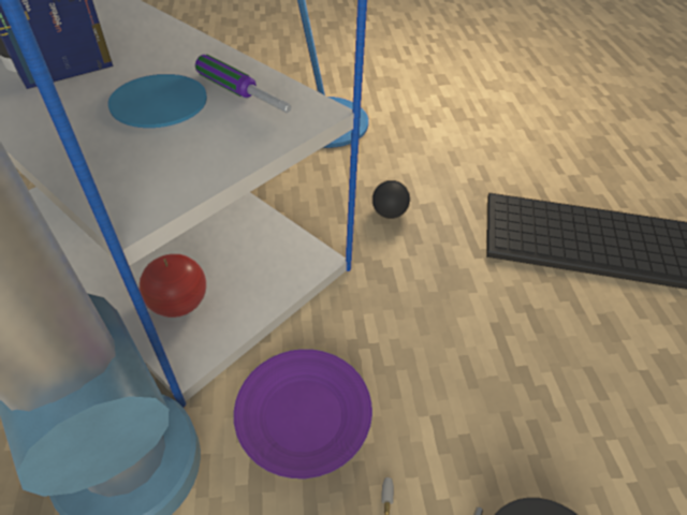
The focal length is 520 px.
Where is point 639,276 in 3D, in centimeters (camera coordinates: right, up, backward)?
(39.6, -2.5, -69.9)

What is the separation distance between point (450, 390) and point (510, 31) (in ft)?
3.175

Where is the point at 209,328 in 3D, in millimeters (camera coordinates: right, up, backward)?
(-158, -84, -616)

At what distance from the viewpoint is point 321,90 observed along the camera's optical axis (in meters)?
0.880

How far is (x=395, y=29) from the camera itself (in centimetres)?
121.4

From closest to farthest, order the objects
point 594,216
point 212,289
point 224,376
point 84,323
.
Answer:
1. point 84,323
2. point 224,376
3. point 212,289
4. point 594,216

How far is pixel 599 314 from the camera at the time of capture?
26.33 inches

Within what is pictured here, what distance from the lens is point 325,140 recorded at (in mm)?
515

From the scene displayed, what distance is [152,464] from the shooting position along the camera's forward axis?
1.565ft

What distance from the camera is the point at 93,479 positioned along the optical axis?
395 millimetres

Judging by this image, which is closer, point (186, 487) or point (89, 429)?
point (89, 429)

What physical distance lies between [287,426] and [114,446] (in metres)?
0.204

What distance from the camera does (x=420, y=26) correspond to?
1229 millimetres

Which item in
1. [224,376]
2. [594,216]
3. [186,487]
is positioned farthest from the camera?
[594,216]

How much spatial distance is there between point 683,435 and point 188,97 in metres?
0.634

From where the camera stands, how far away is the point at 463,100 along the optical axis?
1.011 meters

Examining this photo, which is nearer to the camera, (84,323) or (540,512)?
(84,323)

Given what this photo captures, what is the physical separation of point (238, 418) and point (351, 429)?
0.386ft

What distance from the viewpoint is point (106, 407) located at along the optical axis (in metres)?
0.351

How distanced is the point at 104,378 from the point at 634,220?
73.2 centimetres

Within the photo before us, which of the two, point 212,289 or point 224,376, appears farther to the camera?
point 212,289

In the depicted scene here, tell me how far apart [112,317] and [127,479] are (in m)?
0.150

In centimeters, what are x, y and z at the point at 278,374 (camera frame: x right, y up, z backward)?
(-7.3, -13.2, -58.5)
